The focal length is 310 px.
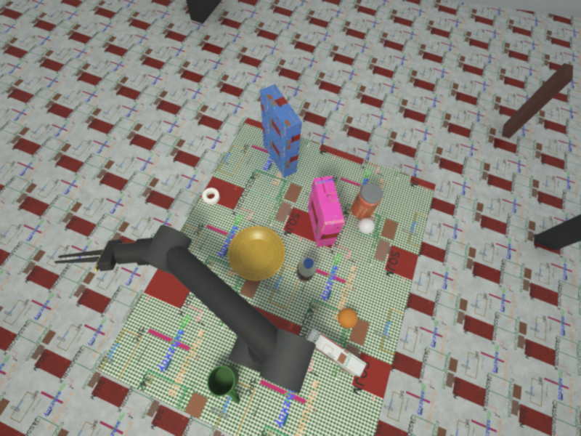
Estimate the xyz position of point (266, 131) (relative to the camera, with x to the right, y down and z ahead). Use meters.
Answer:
(-0.086, -0.313, 1.141)

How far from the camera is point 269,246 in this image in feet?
3.575

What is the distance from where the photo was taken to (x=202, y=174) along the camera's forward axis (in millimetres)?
2283

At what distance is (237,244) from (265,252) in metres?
0.101

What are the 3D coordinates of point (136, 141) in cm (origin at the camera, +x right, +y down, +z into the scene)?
(-116.1, -57.9, 237.5)

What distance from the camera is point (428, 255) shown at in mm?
2108

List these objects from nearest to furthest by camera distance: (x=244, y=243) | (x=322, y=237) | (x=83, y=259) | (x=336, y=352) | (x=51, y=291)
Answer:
(x=83, y=259)
(x=336, y=352)
(x=322, y=237)
(x=244, y=243)
(x=51, y=291)

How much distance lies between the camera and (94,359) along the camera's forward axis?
1.773 meters

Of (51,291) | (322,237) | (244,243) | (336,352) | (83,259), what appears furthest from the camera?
(51,291)

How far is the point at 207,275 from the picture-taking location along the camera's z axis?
29.55 inches

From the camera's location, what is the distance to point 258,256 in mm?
1073

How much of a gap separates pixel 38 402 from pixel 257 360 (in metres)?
1.735

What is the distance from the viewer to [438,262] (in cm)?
209.0

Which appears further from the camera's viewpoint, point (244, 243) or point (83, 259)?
point (244, 243)

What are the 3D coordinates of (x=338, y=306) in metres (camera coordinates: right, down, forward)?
(0.157, 0.287, 1.022)

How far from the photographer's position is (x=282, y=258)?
41.66 inches

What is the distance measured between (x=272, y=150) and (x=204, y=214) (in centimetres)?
34.6

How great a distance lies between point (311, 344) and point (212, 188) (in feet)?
2.311

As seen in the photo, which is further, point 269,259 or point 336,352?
point 269,259

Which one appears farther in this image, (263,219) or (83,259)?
(263,219)

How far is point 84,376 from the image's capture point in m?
1.738

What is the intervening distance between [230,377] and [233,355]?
235 millimetres

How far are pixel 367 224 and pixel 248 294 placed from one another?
46.8 centimetres
